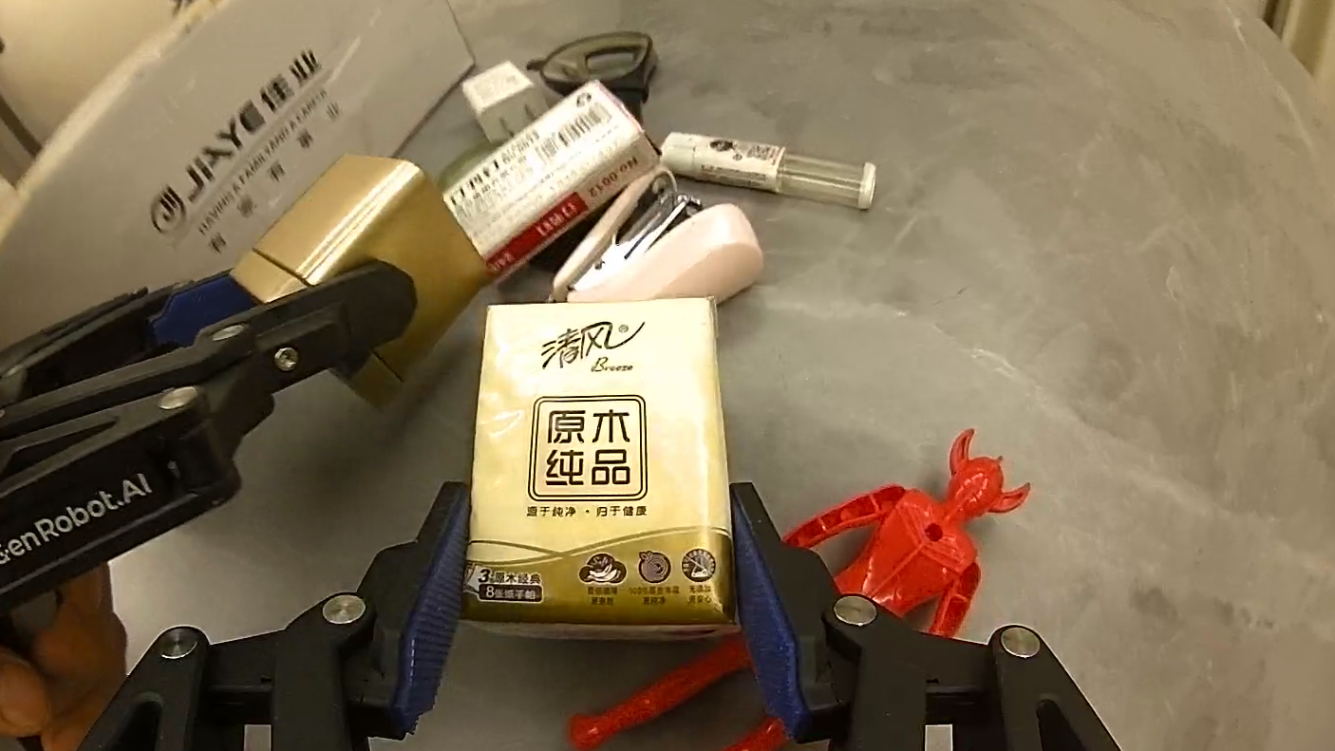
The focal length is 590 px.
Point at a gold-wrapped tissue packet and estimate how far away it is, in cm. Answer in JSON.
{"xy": [602, 514], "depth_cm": 10.6}
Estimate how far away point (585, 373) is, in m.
0.122
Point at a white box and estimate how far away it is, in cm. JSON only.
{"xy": [502, 98], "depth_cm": 24.3}
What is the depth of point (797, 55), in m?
0.245
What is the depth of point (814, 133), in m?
0.211
